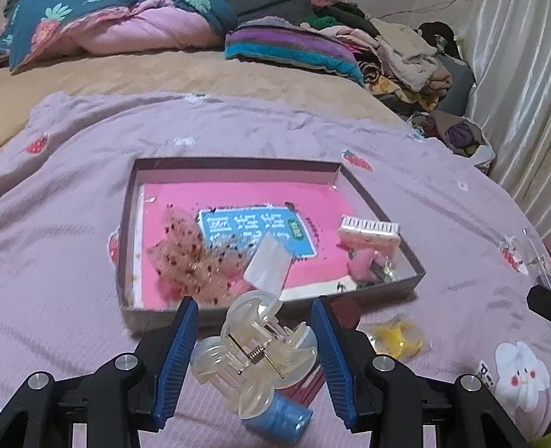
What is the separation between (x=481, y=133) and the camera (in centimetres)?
146.3

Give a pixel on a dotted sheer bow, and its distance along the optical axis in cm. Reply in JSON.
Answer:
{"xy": [184, 257], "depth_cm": 26.1}

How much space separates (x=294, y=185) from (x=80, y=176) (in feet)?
0.990

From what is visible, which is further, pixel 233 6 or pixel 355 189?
pixel 233 6

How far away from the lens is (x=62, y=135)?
0.397m

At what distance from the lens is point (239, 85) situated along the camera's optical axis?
80.2 cm

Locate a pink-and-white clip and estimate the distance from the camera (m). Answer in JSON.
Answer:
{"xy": [370, 233], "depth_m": 0.337}

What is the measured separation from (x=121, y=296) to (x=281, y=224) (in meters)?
0.209

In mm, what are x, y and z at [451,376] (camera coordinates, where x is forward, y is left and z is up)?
(250, -186, -156)

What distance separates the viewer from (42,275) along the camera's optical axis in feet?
0.759

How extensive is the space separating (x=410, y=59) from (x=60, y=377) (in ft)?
6.611

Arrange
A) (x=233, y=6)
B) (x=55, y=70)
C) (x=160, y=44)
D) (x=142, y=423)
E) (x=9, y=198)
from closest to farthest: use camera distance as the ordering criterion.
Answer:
(x=142, y=423) → (x=9, y=198) → (x=55, y=70) → (x=160, y=44) → (x=233, y=6)

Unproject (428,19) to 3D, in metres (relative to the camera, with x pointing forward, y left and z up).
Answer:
(1.734, -1.208, 1.562)

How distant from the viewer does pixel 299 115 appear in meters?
0.667

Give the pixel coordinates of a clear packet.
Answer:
(266, 265)

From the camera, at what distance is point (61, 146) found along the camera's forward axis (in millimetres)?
386

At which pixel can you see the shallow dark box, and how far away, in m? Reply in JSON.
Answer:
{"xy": [234, 160], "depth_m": 0.405}

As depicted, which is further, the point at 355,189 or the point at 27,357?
the point at 355,189

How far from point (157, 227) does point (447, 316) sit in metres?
0.353

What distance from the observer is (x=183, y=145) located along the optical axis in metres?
0.448

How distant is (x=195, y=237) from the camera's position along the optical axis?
0.925 ft
